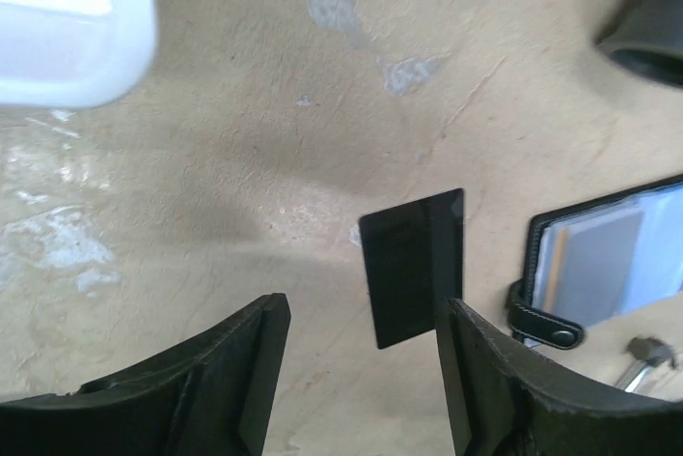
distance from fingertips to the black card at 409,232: 5.8 cm
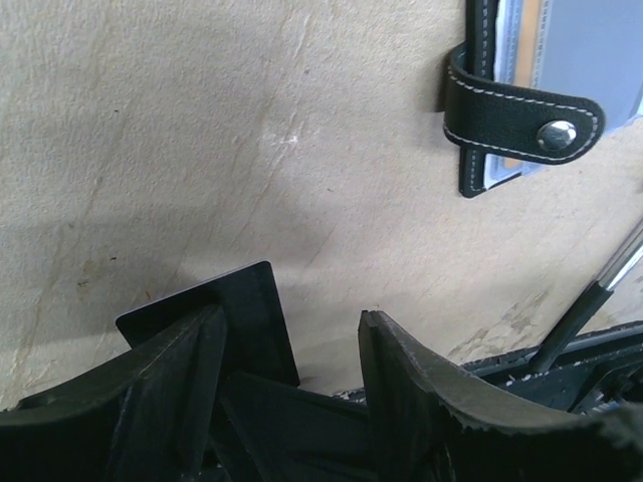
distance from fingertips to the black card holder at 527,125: 9.4 cm
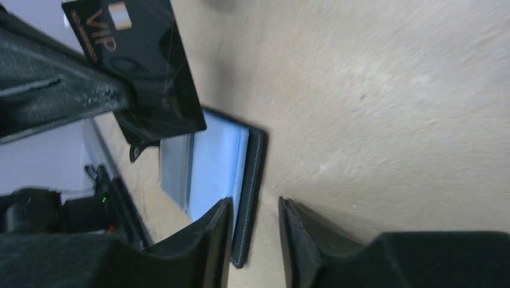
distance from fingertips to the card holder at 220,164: 5.0 cm
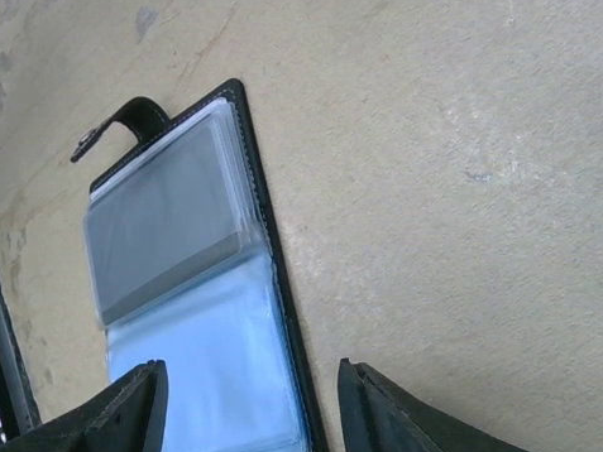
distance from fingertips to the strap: 14.1 cm
